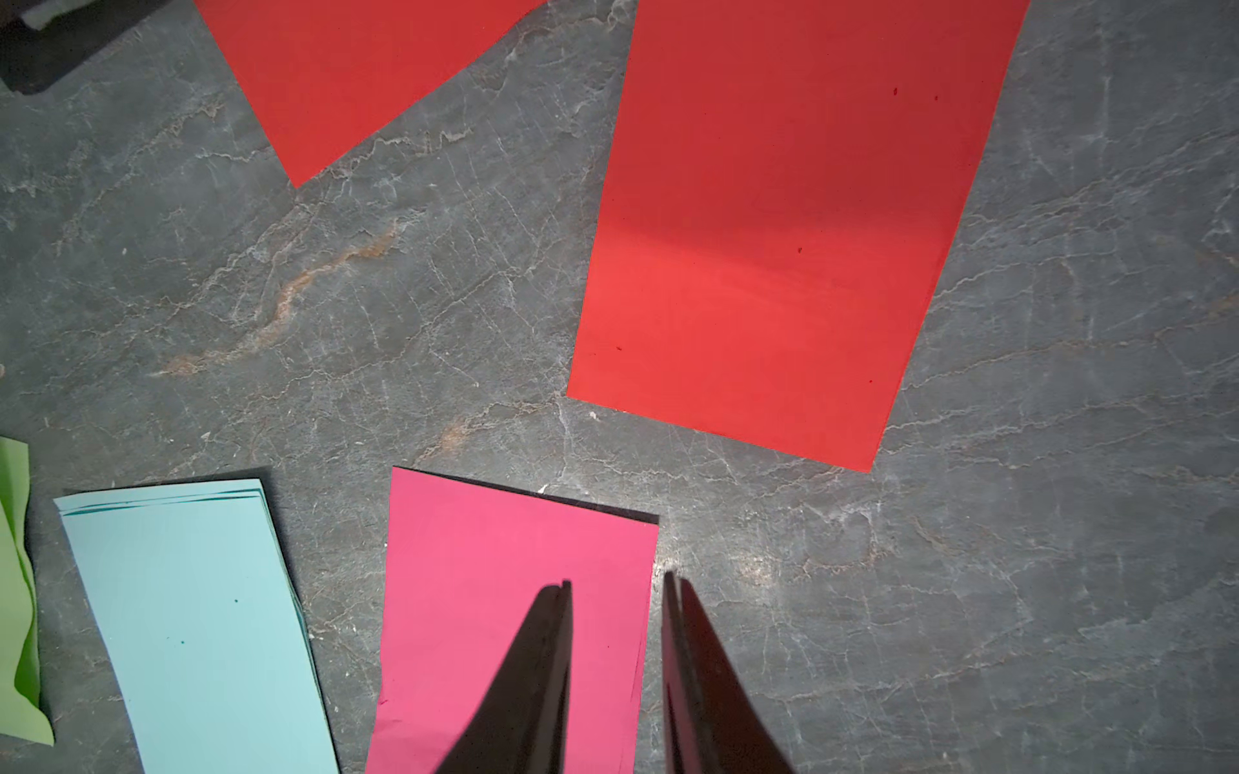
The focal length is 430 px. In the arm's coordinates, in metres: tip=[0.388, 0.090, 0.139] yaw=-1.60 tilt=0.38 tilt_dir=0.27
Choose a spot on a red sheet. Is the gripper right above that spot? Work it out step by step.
Red sheet: at (333, 66)
Where the gripper would land: (641, 454)
Offset right in the picture ≈ -0.154 m
Offset up in the picture ≈ 0.178 m
Picture right, in the arm's axes = (cos(yaw), sin(yaw)) = (cos(-1.60), sin(-1.60)) = (-0.029, -1.000)
Picture up, in the arm's axes = (-sin(yaw), cos(yaw)) = (1.000, -0.029)
Move = offset right × picture right + offset up × picture up = -0.154 × (-0.029, -1.000) + 0.178 × (1.000, -0.029) = (0.182, 0.149) m
Goal = tip + move = (0.388, 0.090) + (0.182, 0.149) = (0.570, 0.239) m
Length of the move = √(0.182² + 0.149²) = 0.235 m
Lined up (within 0.02 m)? 0.235 ≥ 0.02, so no
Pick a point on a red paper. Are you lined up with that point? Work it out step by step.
Red paper: at (802, 130)
Where the gripper would land: (641, 454)
Offset right in the picture ≈ 0.069 m
Offset up in the picture ≈ 0.141 m
Picture right, in the arm's axes = (cos(yaw), sin(yaw)) = (cos(-1.60), sin(-1.60)) = (-0.029, -1.000)
Picture up, in the arm's axes = (-sin(yaw), cos(yaw)) = (1.000, -0.029)
Move = offset right × picture right + offset up × picture up = 0.069 × (-0.029, -1.000) + 0.141 × (1.000, -0.029) = (0.139, -0.073) m
Goal = tip + move = (0.388, 0.090) + (0.139, -0.073) = (0.527, 0.017) m
Length of the move = √(0.139² + (-0.073)²) = 0.157 m
Lined up (within 0.02 m)? 0.157 ≥ 0.02, so no
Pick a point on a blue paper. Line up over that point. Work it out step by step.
Blue paper: at (195, 608)
Where the gripper would land: (641, 454)
Offset right in the picture ≈ -0.274 m
Offset up in the picture ≈ -0.106 m
Picture right, in the arm's axes = (cos(yaw), sin(yaw)) = (cos(-1.60), sin(-1.60)) = (-0.029, -1.000)
Picture up, in the arm's axes = (-sin(yaw), cos(yaw)) = (1.000, -0.029)
Move = offset right × picture right + offset up × picture up = -0.274 × (-0.029, -1.000) + (-0.106) × (1.000, -0.029) = (-0.098, 0.277) m
Goal = tip + move = (0.388, 0.090) + (-0.098, 0.277) = (0.290, 0.367) m
Length of the move = √((-0.098)² + 0.277²) = 0.294 m
Already lined up (within 0.02 m)? 0.294 ≥ 0.02, so no
